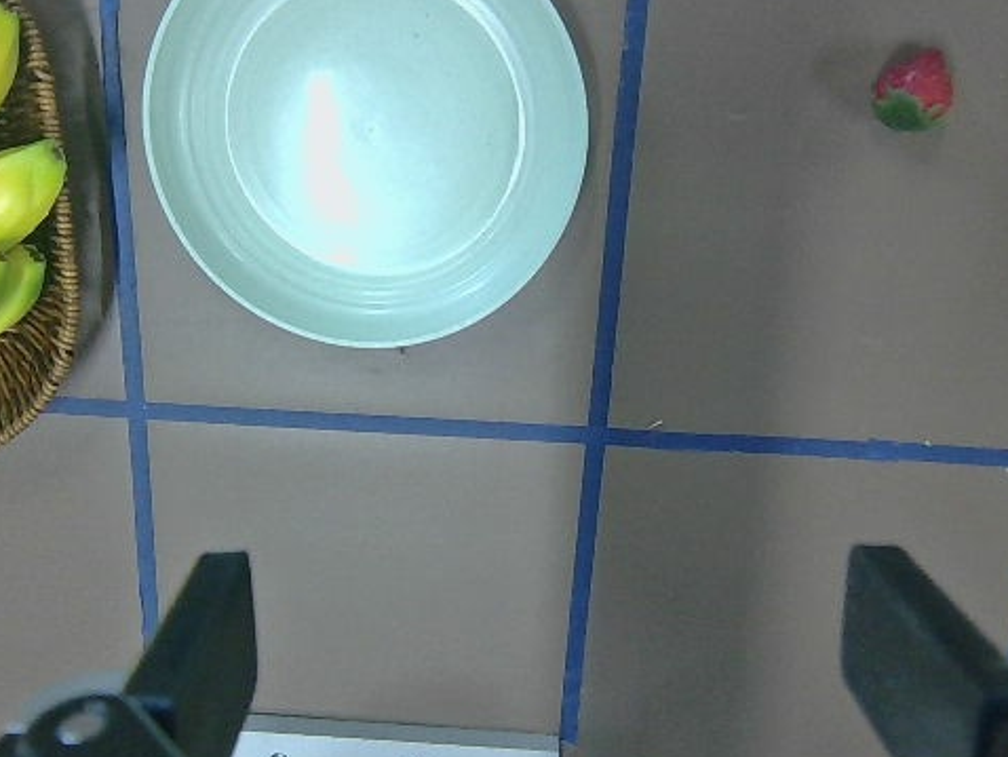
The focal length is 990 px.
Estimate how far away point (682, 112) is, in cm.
45.0
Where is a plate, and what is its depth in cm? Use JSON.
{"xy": [363, 108], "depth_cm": 44.8}
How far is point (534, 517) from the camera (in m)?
0.520
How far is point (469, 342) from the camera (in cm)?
49.0
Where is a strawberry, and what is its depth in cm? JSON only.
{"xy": [912, 98], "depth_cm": 41.5}
